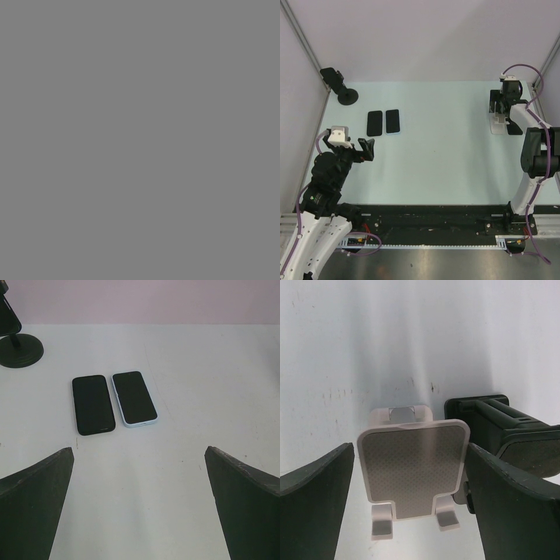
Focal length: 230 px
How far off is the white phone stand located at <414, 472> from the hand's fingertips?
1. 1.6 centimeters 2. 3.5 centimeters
1.
